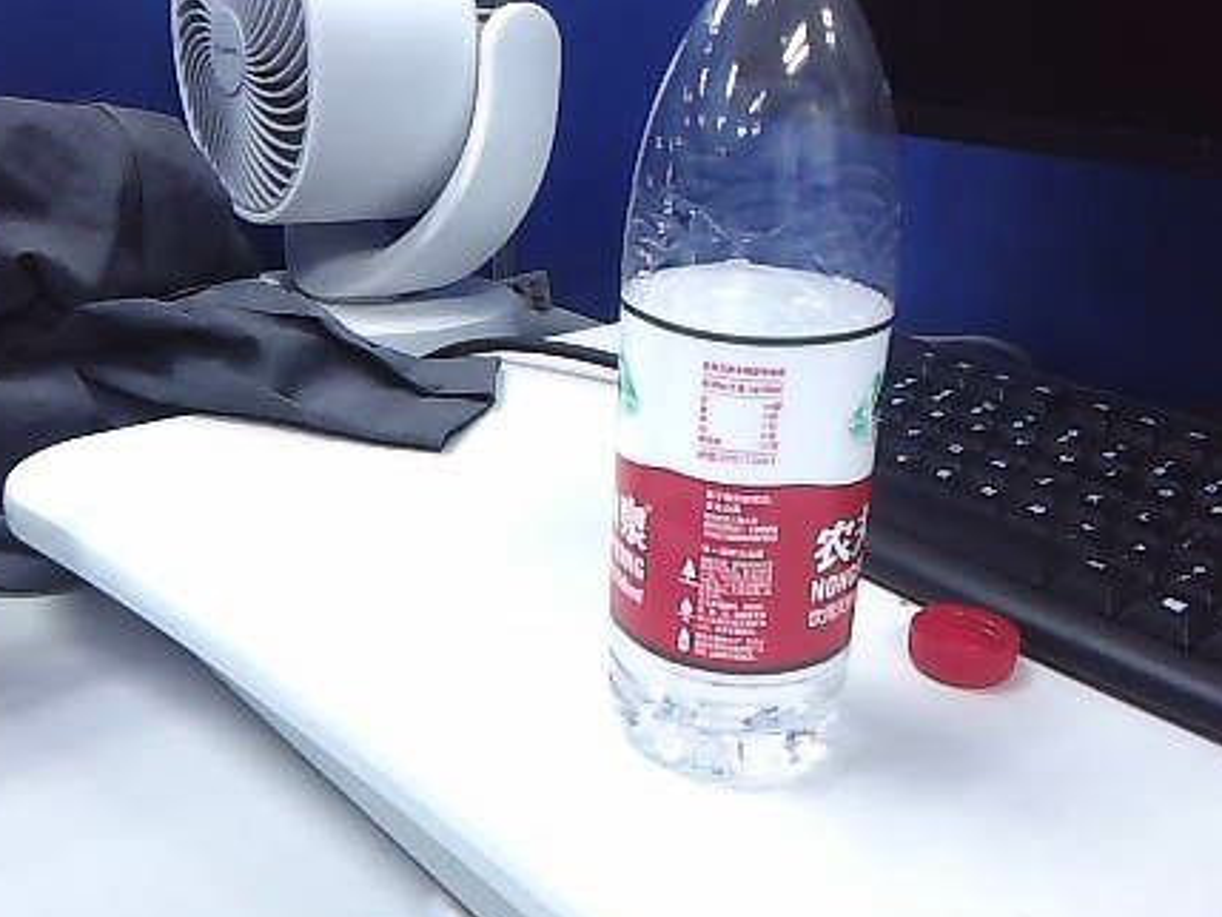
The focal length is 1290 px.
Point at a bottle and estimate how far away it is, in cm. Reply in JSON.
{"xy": [764, 212], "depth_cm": 28.7}
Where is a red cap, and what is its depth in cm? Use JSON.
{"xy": [967, 645], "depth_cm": 39.4}
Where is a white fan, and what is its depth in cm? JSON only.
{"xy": [366, 52], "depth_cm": 67.2}
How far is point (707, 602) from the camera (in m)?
0.33
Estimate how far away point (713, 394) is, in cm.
30.5
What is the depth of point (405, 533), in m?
0.49
